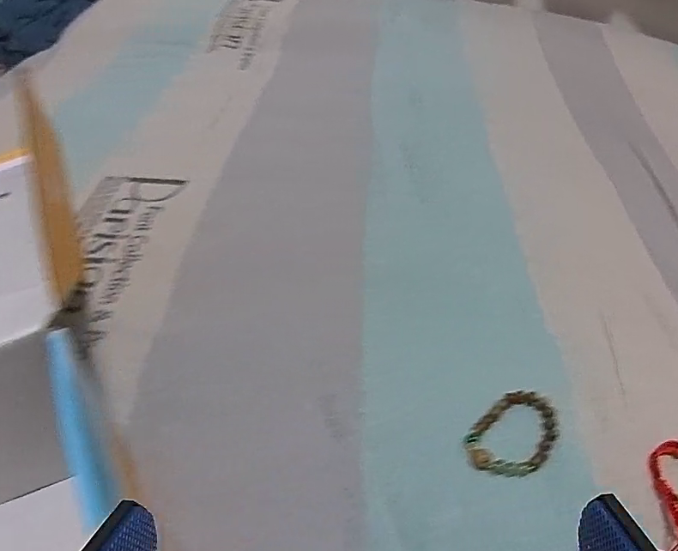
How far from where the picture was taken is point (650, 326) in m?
0.388

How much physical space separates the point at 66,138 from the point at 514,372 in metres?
0.590

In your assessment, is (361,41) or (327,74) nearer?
(327,74)

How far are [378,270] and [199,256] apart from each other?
0.147 meters

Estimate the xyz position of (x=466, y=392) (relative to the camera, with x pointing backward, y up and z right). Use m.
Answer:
(-0.332, -0.075, 0.083)

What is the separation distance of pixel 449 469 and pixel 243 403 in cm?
13.4

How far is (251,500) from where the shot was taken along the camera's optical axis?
272 mm

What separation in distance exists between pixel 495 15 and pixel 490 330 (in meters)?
0.810

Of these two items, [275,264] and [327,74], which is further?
[327,74]

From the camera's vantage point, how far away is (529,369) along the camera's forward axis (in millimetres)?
349

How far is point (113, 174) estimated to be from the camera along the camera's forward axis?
533 millimetres

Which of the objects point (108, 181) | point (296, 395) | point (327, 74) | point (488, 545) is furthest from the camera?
point (327, 74)

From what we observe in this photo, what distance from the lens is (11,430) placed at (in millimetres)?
229

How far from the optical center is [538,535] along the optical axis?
10.16 inches

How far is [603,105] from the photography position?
28.34 inches

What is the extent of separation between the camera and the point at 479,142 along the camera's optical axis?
59.8 centimetres

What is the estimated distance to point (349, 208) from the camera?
485 mm

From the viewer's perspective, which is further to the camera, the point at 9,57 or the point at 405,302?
the point at 9,57

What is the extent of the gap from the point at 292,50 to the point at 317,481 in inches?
27.39

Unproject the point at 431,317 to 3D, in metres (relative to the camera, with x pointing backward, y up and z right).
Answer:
(-0.383, -0.030, 0.068)

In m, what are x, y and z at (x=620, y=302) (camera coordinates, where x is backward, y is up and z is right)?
(-0.408, -0.016, 0.241)

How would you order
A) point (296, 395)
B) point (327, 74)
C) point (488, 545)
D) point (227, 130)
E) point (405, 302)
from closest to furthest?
point (488, 545) → point (296, 395) → point (405, 302) → point (227, 130) → point (327, 74)

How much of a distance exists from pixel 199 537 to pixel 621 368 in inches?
12.43
